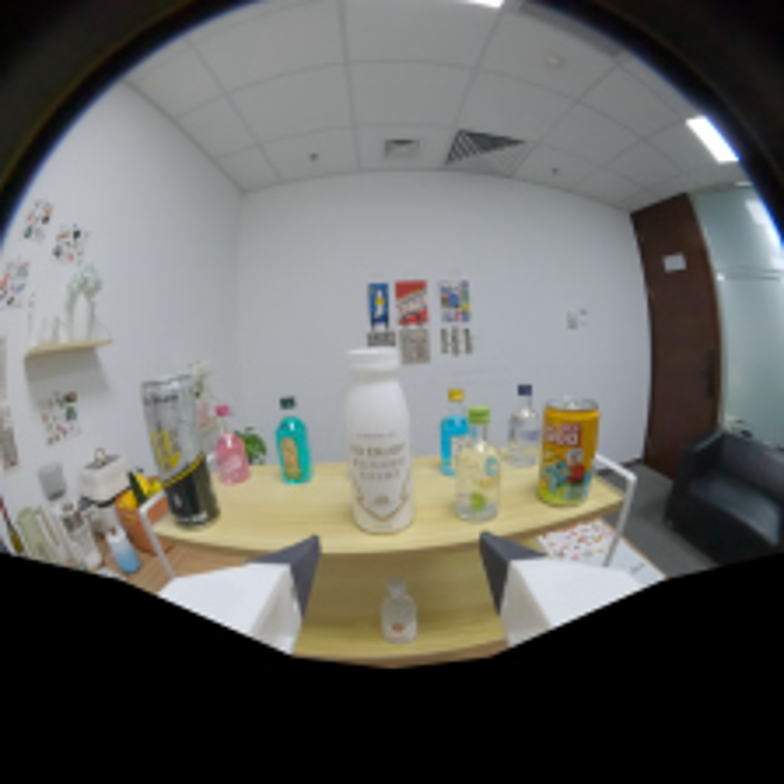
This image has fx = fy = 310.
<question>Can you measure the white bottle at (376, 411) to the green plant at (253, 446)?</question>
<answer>About 139.1 cm</answer>
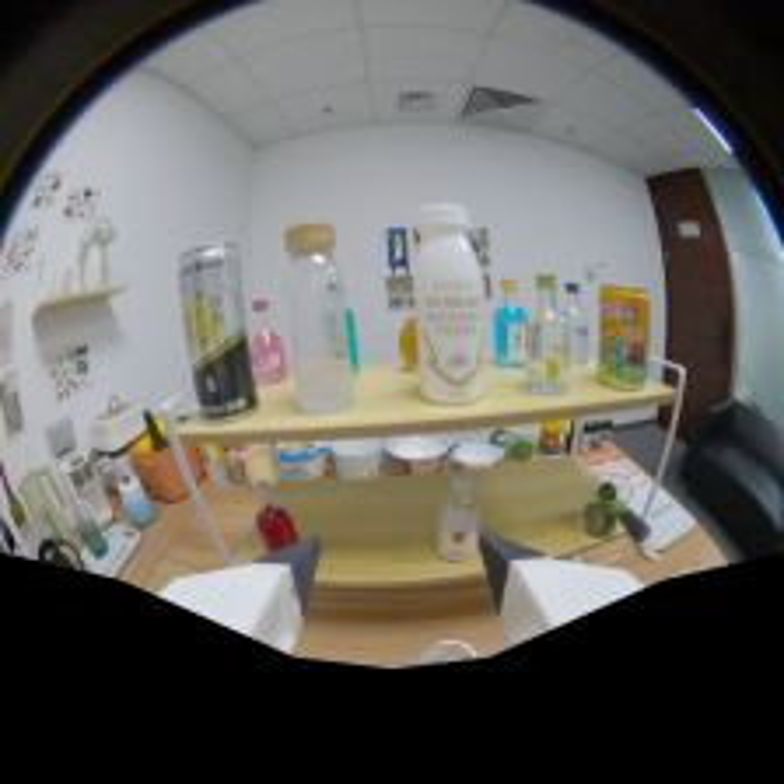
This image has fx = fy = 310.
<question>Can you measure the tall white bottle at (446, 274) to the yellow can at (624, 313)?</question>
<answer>About 16.4 cm</answer>
